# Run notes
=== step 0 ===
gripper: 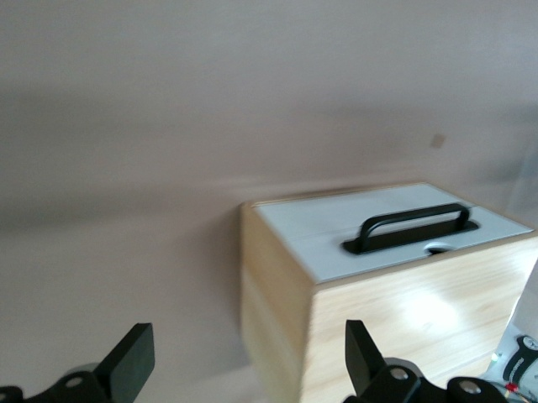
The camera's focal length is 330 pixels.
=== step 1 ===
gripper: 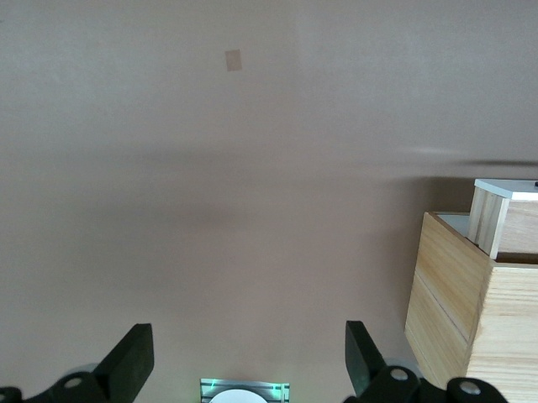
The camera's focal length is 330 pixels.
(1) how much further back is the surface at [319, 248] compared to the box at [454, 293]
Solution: about 0.144 metres
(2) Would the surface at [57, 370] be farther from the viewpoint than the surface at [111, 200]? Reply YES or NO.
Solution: YES
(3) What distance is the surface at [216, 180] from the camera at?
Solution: about 0.566 metres
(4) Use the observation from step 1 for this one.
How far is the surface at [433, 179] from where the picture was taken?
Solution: about 0.544 metres
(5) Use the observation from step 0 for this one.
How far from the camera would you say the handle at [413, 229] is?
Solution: about 0.385 metres
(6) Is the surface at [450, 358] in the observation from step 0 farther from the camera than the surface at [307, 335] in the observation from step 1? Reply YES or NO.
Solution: NO
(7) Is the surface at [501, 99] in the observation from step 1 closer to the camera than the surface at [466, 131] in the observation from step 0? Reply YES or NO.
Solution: YES
